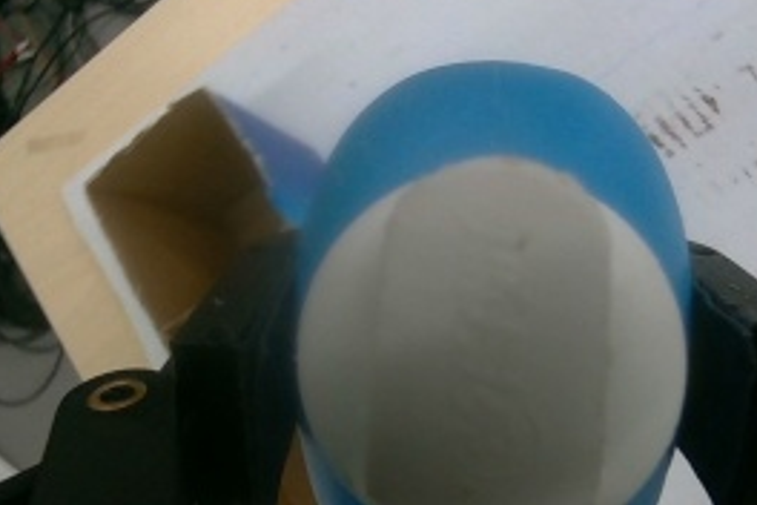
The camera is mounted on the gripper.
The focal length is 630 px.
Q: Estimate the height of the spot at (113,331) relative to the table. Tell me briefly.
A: Its height is 0mm.
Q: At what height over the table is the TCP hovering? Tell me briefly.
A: I'd estimate 365mm.
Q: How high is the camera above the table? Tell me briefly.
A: It's 477mm up.
